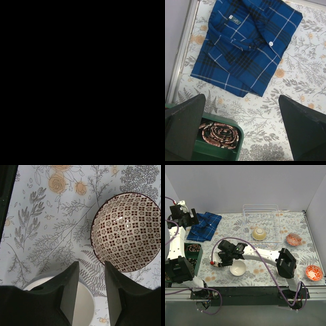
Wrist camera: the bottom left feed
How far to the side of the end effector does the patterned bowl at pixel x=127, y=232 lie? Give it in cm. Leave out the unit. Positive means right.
+6.6
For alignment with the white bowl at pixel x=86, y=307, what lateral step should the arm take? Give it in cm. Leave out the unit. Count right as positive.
-0.9
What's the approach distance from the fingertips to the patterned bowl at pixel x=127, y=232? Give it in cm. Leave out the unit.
9.5
